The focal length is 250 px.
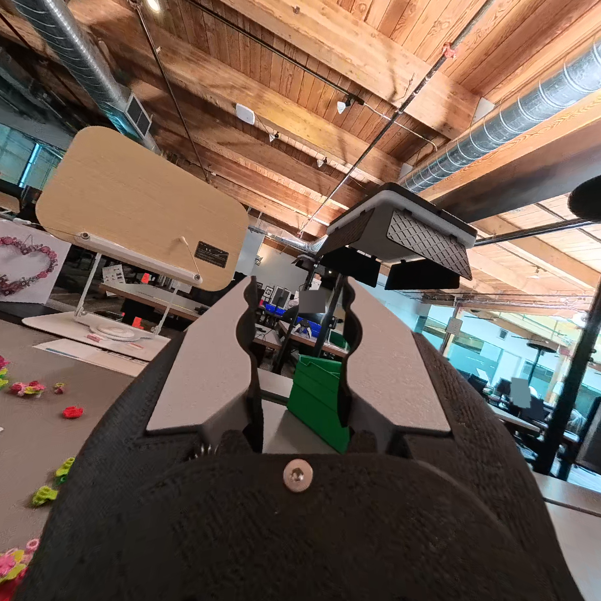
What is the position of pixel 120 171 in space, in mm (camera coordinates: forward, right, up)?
(482, -344, 246)

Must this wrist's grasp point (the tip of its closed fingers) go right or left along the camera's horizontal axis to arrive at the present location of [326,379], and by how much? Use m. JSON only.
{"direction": "right", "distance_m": 0.044}

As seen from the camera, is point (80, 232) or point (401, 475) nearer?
point (401, 475)

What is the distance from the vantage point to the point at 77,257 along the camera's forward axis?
11.590ft

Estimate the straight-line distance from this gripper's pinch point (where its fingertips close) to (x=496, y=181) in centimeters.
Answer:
304.2

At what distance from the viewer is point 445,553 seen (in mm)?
41

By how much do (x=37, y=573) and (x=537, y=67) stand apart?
3353 millimetres

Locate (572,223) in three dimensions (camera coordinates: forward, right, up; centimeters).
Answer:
(288.7, 311.3, 88.0)

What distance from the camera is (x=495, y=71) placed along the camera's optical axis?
213.4 cm

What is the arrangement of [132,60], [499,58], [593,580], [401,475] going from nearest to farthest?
[401,475], [593,580], [499,58], [132,60]

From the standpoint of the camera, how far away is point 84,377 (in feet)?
1.081

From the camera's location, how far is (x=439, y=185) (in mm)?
2960

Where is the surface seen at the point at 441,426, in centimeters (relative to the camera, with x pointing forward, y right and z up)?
(6.2, 3.5, -3.1)

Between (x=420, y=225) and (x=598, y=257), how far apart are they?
18.871 feet

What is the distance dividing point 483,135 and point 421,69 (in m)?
0.978

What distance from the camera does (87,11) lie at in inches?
111.40

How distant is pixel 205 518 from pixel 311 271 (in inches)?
69.23

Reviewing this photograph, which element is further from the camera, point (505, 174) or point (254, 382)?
point (505, 174)

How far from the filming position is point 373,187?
448.2 centimetres

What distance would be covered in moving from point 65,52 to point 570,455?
5.248 m

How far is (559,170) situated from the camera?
1.803 m

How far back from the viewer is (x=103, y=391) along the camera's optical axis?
31.3 centimetres

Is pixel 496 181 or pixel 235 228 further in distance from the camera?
pixel 496 181

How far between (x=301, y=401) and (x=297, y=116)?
386.0cm

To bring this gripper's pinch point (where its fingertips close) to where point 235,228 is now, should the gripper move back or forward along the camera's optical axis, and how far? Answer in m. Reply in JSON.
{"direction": "forward", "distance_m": 0.456}

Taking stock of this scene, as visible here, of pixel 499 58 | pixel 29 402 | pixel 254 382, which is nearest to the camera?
pixel 254 382

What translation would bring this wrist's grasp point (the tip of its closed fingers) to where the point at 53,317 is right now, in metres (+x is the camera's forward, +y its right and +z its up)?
(0.311, -0.456, -0.044)
